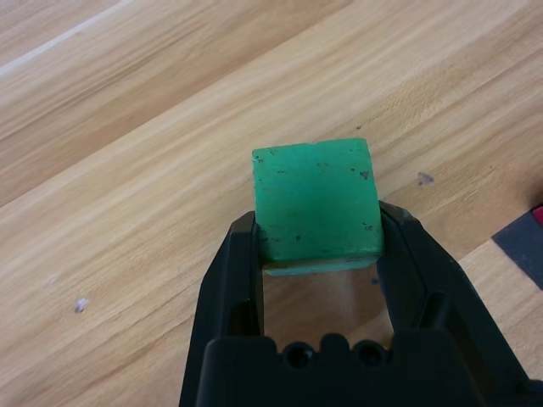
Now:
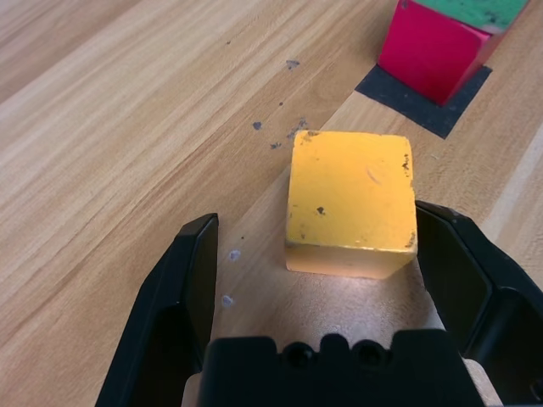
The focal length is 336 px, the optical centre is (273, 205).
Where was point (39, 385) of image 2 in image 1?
out of view
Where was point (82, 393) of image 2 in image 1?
out of view
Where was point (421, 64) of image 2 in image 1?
out of view
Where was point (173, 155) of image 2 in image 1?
hidden
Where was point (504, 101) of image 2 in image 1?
out of view
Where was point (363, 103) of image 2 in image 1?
[496, 261]
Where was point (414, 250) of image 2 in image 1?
moved
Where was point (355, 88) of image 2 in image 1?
[493, 236]
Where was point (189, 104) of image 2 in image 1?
hidden
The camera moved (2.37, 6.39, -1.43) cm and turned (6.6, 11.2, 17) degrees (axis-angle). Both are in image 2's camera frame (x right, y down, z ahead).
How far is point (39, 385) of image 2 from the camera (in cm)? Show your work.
Same point in image 1: out of view, so can't triangulate
Depth: about 11.6 cm
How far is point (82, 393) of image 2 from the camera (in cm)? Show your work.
Same point in image 1: out of view, so can't triangulate
Depth: about 11.4 cm
